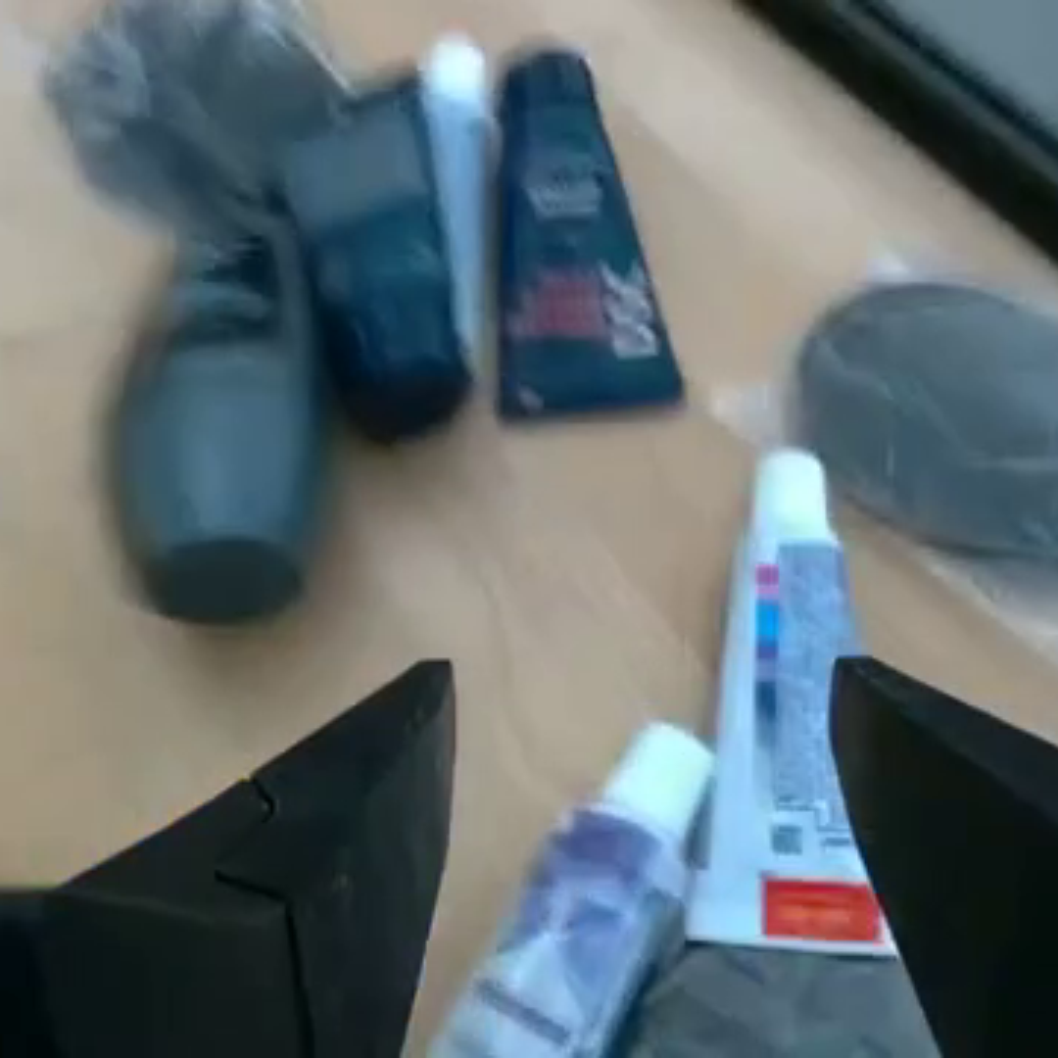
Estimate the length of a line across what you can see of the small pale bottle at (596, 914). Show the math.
Real size ≈ 2.7 cm
Edge pixels: (527, 875), (664, 954)
Apparent size = √((664 − 527)² + (954 − 875)²) = 158 px
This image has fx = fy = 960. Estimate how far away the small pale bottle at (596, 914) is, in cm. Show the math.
Depth = focal length × real size ÷ apparent size = 960 × 2.7 ÷ 158 = 16.4 cm
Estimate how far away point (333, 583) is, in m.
0.208
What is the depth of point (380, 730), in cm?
8.4
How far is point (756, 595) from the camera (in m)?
0.197
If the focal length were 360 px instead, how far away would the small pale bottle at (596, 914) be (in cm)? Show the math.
Depth = focal length × real size ÷ apparent size = 360 × 2.7 ÷ 158 = 6.2 cm
